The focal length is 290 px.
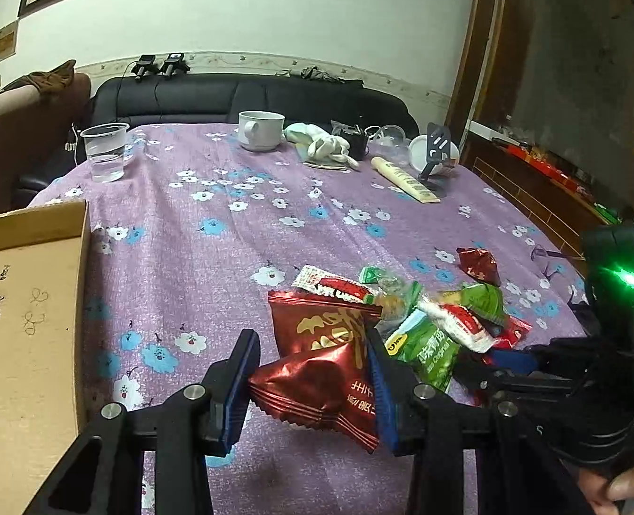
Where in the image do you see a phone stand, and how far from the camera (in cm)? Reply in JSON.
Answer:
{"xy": [436, 154], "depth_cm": 48.1}

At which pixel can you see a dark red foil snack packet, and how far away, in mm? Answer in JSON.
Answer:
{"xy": [317, 376], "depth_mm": 91}

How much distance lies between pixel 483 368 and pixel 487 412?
4.39 inches

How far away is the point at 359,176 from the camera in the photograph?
48.1cm

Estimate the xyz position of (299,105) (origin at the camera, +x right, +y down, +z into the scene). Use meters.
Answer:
(-0.085, -0.782, 1.353)

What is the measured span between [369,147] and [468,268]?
0.400 metres

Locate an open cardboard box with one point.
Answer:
(7,329)

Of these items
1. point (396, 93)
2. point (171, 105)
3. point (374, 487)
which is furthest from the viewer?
point (396, 93)

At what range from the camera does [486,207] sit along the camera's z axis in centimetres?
48.7

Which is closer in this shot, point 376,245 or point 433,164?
point 376,245

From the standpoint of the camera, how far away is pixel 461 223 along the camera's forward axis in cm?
40.8

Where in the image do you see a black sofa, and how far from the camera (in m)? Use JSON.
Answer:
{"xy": [252, 98], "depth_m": 1.270}

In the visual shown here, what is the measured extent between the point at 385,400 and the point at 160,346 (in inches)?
5.62

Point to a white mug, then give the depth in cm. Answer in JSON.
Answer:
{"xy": [260, 129], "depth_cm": 46.8}

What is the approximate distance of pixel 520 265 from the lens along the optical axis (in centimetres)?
33.9

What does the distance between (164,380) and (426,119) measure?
204.7 cm

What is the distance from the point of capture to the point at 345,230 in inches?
12.22

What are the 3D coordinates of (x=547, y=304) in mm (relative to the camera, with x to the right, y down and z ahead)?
(291, 57, 276)

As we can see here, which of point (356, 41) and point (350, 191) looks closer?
point (350, 191)

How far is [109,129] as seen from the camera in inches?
12.62

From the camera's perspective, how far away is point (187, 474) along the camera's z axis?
4.5 centimetres

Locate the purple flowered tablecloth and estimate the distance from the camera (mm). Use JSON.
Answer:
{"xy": [210, 258], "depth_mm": 243}

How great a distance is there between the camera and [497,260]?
0.342 m
